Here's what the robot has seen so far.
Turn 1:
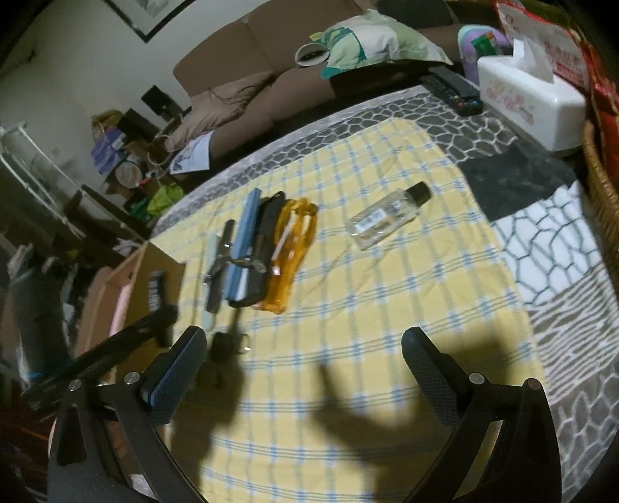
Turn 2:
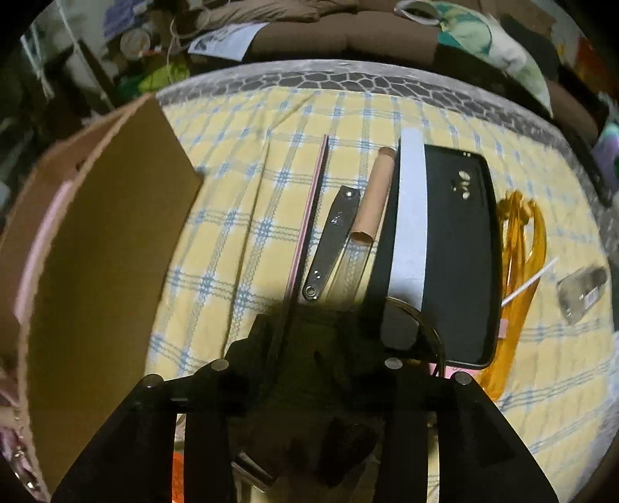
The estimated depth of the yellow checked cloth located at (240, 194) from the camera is 6 in.
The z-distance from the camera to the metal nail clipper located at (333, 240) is 5 in.
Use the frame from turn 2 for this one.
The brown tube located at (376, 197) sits 6 in from the camera.
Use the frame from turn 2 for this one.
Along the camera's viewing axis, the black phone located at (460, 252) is 5 in out.
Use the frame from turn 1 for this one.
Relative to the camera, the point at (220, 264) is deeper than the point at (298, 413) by 6 in.
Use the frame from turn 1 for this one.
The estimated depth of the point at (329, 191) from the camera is 12 in.
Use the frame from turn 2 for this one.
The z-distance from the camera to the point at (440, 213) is 5 in.
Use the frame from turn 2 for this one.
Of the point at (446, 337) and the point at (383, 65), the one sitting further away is the point at (383, 65).
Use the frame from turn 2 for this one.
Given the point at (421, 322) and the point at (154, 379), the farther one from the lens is the point at (421, 322).
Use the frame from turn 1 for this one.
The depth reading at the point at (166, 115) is 53 in.
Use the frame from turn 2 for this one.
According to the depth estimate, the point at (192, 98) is 10 in from the camera.
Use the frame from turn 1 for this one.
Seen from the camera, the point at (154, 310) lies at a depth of 7 in.
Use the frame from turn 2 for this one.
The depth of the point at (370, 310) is 5 in.
